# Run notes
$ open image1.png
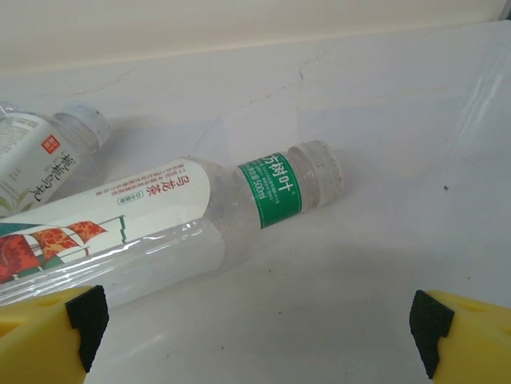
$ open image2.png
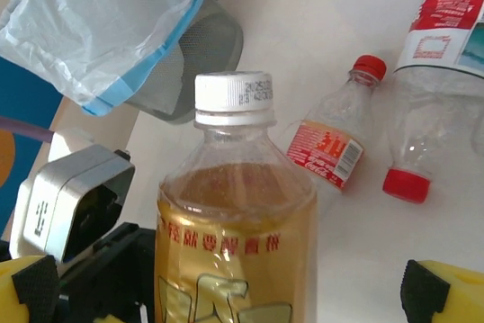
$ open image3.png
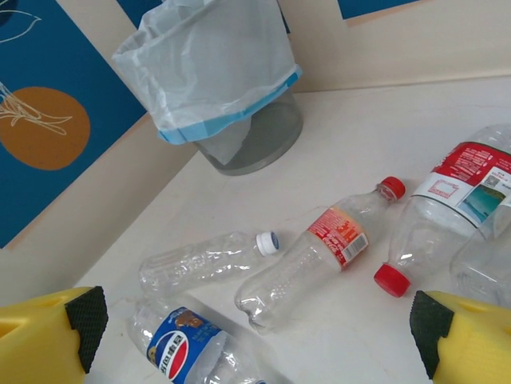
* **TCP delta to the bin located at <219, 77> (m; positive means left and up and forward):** [+0.054, +0.017, +0.405]
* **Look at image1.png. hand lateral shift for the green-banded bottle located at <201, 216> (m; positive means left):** +0.028
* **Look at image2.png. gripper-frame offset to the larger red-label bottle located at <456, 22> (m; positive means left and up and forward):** [-0.176, +0.038, +0.219]
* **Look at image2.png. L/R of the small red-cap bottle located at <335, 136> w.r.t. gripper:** right
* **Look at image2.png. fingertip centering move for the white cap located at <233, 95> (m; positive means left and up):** [-0.001, +0.032]
